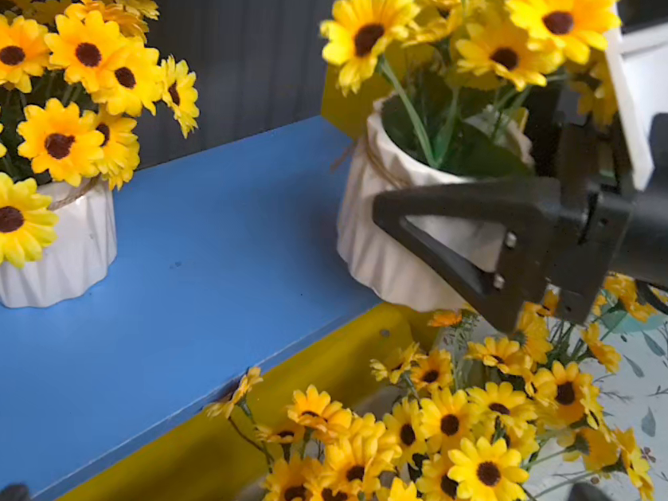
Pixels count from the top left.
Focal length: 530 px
1. Which is nearer to us in this shot, point (326, 174) or point (459, 298)?
point (459, 298)
2. How far away does point (583, 54) sit from the point where this was shot?
19.8 cm
3. Guess how far point (413, 261) is from the lens.
26.3 cm
4. Would you say point (166, 174) or point (435, 220) is farther from the camera?
point (166, 174)
5. i need the depth for point (240, 72)
68.1 cm
6. Give me the direct distance from point (583, 54) to point (435, 220).
8.3 cm
